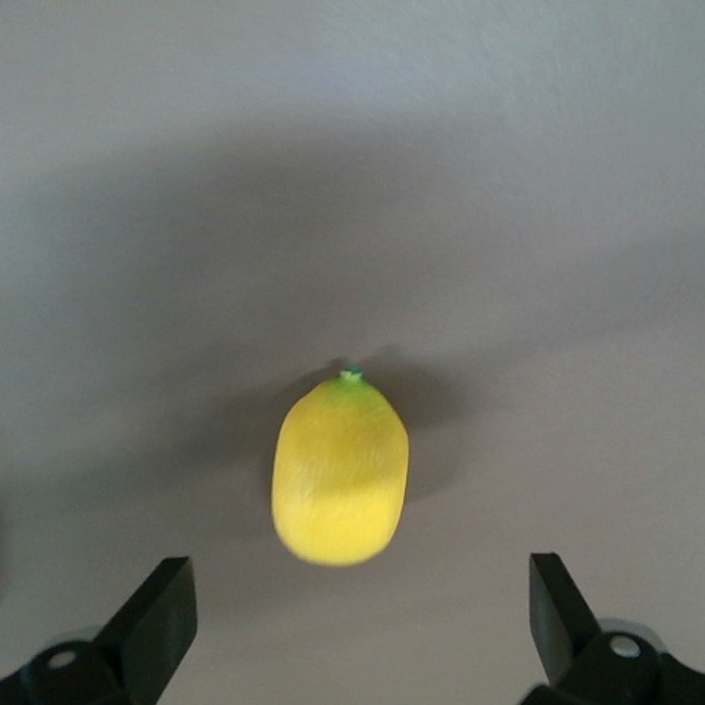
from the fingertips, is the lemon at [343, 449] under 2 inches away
No.
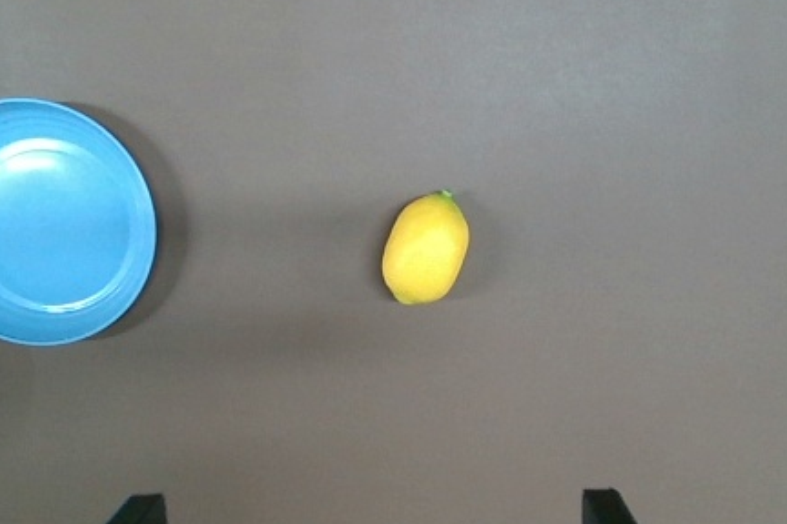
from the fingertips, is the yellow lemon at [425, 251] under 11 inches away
No.
